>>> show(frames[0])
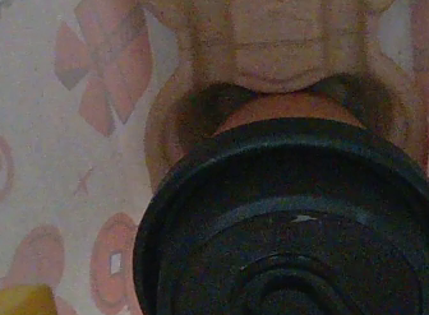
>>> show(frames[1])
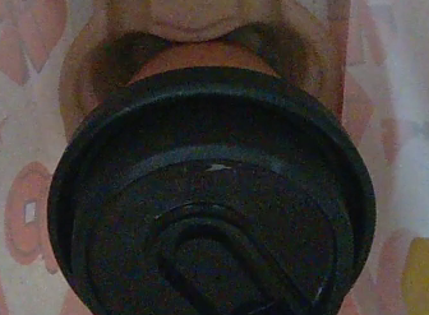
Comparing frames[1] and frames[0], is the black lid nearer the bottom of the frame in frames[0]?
Yes.
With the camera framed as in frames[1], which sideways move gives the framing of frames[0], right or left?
Left.
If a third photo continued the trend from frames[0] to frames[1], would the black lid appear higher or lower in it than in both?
Higher.
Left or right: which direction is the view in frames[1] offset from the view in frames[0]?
Right.
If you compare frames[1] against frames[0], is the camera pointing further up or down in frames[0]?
Up.
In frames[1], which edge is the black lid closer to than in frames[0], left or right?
Left.
